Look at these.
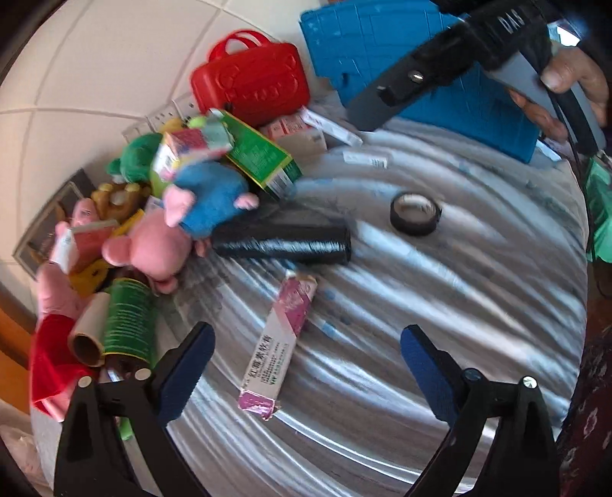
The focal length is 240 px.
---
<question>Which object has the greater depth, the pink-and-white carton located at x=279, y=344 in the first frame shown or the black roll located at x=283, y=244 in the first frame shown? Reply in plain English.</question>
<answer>The more distant is the black roll.</answer>
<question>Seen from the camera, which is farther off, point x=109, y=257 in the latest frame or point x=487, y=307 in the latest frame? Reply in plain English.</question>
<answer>Farther: point x=109, y=257 in the latest frame</answer>
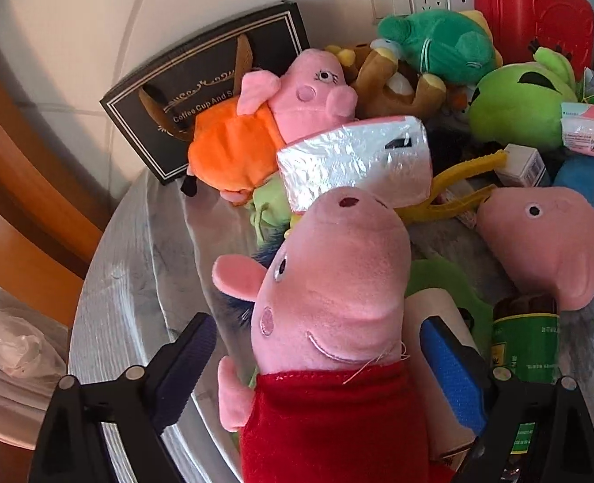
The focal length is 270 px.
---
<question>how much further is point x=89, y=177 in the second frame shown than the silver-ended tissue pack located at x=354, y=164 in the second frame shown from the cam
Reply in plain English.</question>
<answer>Estimated 29.0 cm.</answer>
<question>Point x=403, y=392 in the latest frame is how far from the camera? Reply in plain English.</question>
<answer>That's 9.3 cm.</answer>
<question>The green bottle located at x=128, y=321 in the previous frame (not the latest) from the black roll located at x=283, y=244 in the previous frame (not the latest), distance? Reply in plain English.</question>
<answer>Around 17.6 cm, point to point.</answer>
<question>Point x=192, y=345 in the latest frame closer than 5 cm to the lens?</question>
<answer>no</answer>
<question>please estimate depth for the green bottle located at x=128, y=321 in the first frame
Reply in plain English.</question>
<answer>18.0 cm, roughly.</answer>
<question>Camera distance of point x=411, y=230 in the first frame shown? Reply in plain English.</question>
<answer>Roughly 21.2 cm from the viewpoint.</answer>
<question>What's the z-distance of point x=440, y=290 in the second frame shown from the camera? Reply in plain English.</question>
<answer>It's 15.1 cm away.</answer>
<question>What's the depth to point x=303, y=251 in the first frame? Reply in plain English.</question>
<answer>Roughly 20.9 cm from the viewpoint.</answer>
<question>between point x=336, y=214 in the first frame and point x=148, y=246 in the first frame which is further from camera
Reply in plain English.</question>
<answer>Point x=336, y=214 in the first frame, by depth.</answer>
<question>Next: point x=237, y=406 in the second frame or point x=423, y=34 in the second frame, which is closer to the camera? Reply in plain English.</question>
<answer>Should be point x=237, y=406 in the second frame.</answer>
